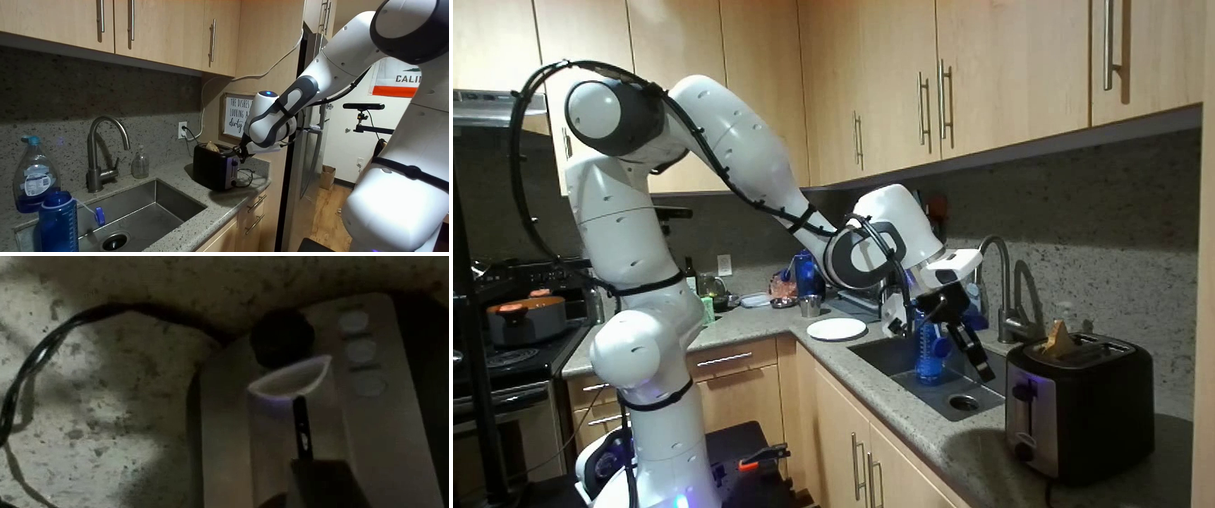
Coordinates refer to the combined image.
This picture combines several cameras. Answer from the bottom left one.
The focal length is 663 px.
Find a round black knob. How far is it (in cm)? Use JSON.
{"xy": [283, 338], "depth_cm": 29.7}
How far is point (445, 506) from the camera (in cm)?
23.0
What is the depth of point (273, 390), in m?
0.299
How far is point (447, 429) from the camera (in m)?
0.257
